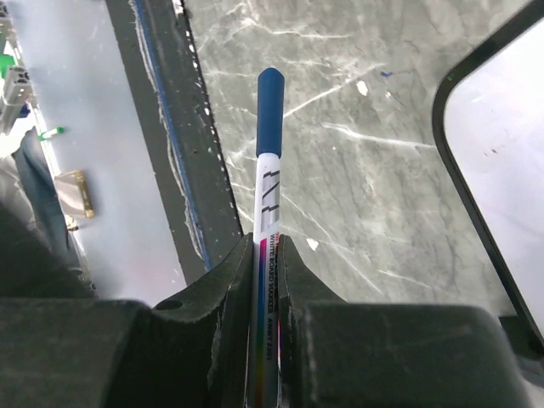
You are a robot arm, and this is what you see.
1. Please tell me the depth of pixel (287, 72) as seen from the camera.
0.210 m
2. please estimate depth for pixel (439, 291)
0.178 m
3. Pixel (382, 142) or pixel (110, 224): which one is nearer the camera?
pixel (382, 142)
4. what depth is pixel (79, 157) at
0.519 m
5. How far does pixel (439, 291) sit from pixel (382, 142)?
0.085 m
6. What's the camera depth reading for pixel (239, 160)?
0.263 m
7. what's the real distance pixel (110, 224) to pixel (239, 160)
0.327 m
